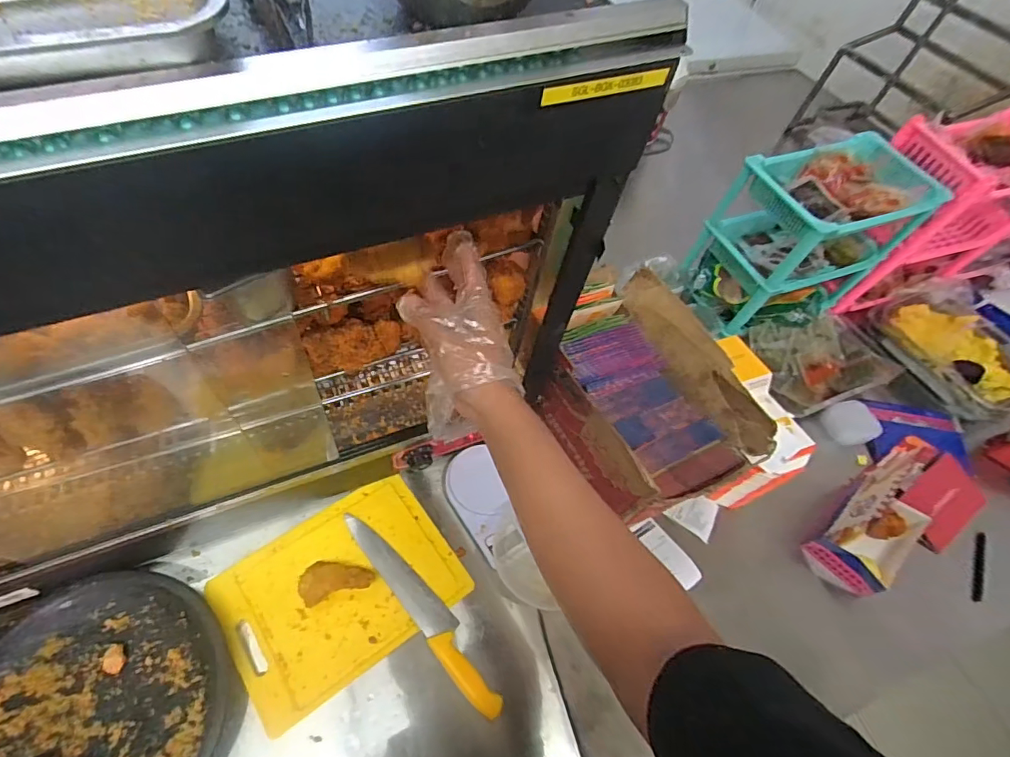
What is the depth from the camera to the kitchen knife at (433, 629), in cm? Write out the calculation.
Edges: (354, 516), (496, 718)
Physical size parallel to the image plane ≈ 37.7 cm
Size in the image = √((496 - 354)² + (718 - 516)²) = 247 px
Focal length ≈ 500 px
Depth = focal length × physical size / size in the image = 500 × 37.7 / 247 = 76.3 cm
